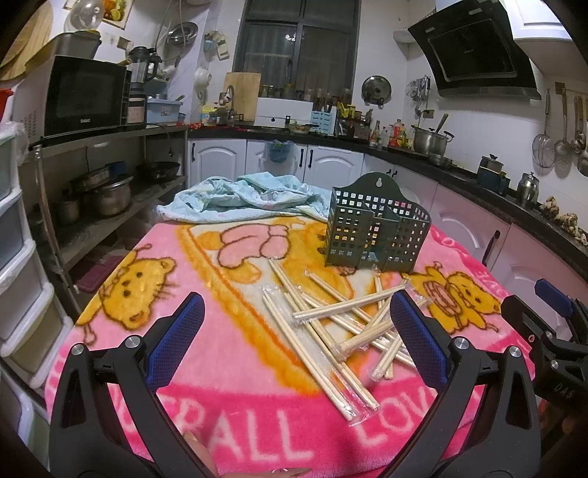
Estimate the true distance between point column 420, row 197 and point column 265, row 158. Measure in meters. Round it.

1.0 metres

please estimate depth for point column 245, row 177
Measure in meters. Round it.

0.7 metres

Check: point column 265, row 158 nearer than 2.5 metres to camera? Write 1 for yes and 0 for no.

1

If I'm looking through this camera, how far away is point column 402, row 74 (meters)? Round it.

1.6 metres

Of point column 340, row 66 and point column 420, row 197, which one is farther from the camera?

point column 340, row 66

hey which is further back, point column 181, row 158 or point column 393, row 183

point column 181, row 158

